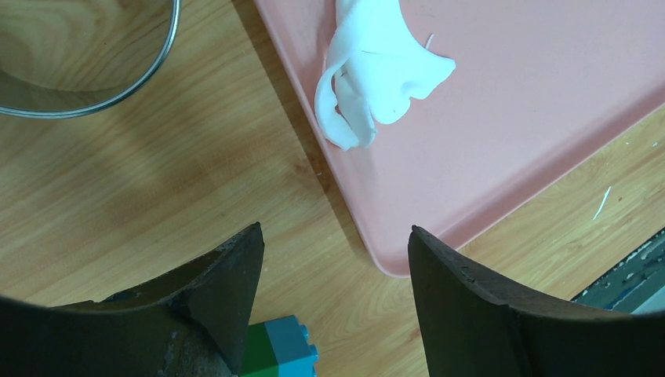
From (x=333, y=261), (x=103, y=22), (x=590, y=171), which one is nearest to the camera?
(x=103, y=22)

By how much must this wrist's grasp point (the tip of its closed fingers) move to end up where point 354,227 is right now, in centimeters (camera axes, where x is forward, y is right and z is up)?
(4.8, 1.1, -0.3)

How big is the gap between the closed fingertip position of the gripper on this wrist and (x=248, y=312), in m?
0.048

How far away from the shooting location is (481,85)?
19.3 cm

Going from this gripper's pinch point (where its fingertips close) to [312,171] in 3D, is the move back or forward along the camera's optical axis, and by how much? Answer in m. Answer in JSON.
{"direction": "forward", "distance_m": 0.023}

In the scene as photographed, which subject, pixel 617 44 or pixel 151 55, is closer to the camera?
pixel 151 55

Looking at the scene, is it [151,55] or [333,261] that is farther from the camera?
[333,261]

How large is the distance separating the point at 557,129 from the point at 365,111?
0.163 meters

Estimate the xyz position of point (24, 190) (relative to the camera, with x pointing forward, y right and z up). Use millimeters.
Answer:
(125, -117, 0)

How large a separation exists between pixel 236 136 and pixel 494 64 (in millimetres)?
148

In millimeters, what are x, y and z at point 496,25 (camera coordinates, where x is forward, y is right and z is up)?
(181, 85, 90)

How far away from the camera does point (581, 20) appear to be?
0.206m

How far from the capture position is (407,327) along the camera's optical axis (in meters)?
0.257

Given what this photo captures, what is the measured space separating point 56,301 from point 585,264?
42.4 centimetres

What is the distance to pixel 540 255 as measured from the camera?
29.8 cm

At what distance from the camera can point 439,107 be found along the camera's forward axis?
0.187m

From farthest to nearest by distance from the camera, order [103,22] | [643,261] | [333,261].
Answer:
[643,261], [333,261], [103,22]

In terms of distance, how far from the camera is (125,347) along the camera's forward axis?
0.173 feet

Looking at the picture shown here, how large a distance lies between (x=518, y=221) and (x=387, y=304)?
0.124 meters

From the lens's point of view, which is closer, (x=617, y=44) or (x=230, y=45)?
(x=230, y=45)

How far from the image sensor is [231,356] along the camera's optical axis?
104 millimetres

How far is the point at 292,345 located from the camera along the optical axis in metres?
0.183

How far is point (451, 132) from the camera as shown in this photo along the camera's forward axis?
7.77 inches

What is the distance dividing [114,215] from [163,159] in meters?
0.031

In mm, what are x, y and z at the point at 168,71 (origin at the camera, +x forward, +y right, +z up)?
(129, -66, 46)

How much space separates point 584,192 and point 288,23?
0.285 metres

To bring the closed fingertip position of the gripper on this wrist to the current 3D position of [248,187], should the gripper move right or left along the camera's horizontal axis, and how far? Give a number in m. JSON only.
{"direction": "left", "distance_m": 0.042}
